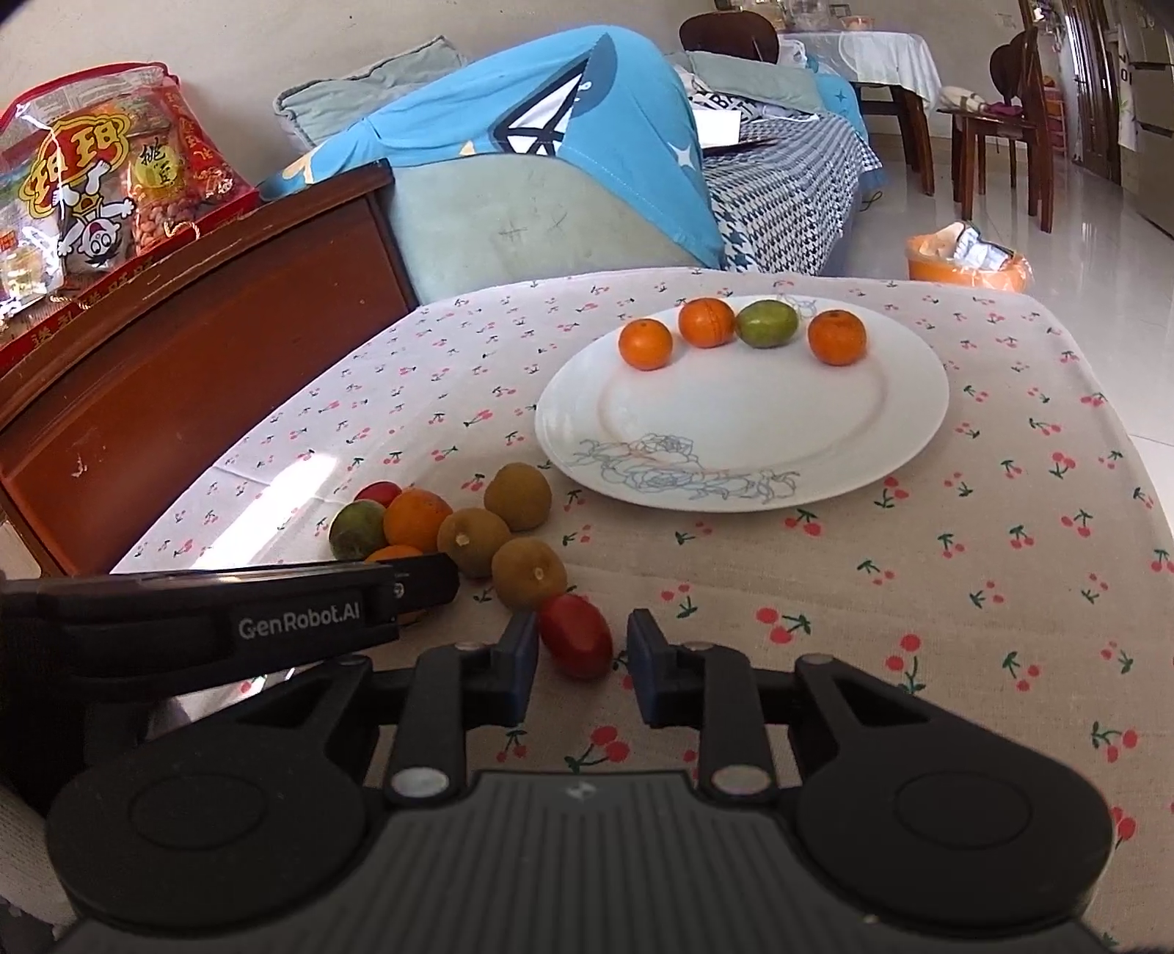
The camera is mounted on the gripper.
The real width of the smooth red tomato-like fruit located at (577, 634) is roughly 0.7 inches.
Ranking the white plate and the smooth red tomato-like fruit located at (577, 634) by depth, the farther comes out as the white plate.
The distance from the camera to the green fruit located at (768, 323) is 10.8 inches.
